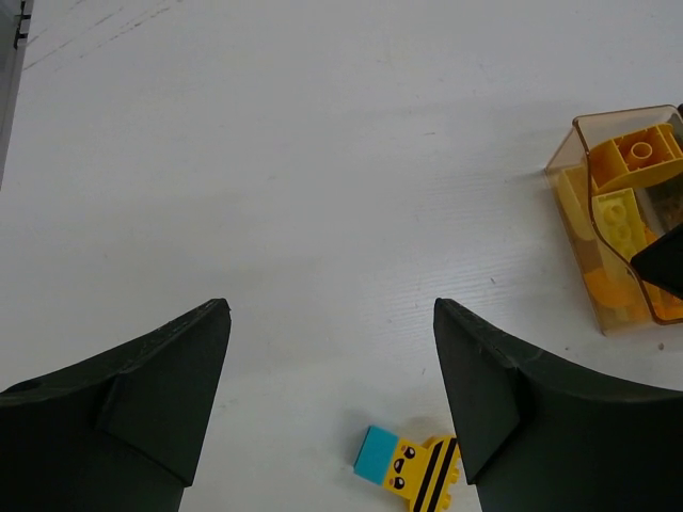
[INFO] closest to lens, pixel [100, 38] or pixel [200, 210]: pixel [200, 210]
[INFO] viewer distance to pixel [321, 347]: 319 mm
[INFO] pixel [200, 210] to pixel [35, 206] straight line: 152 mm
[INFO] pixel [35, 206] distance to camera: 371 mm
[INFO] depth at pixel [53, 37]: 444 mm
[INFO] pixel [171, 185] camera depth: 374 mm
